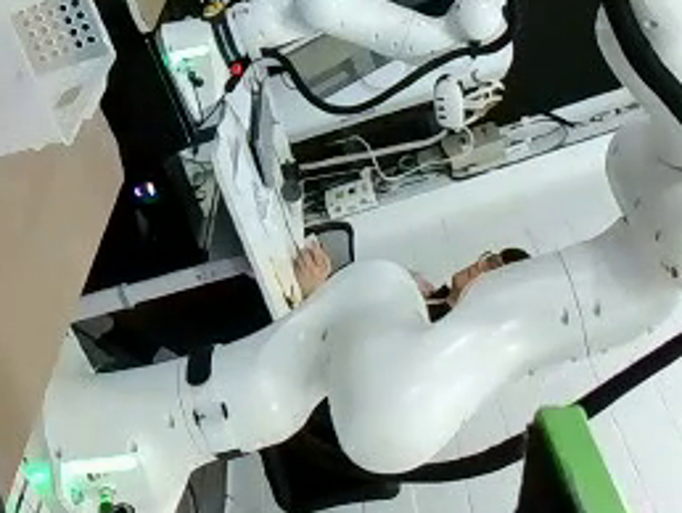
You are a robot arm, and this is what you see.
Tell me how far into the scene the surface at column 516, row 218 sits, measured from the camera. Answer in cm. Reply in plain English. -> From where the picture was taken, the surface at column 516, row 218 is about 464 cm away.
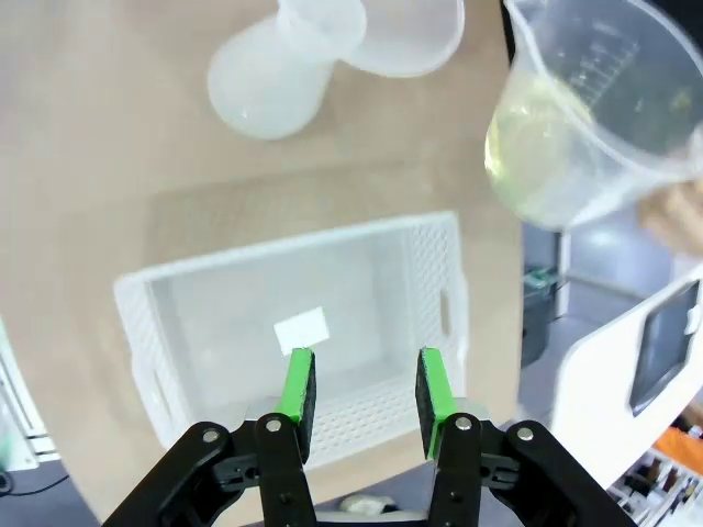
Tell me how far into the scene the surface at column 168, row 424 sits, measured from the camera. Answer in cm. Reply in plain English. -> From where the picture was taken, the surface at column 168, row 424 is about 29 cm away.
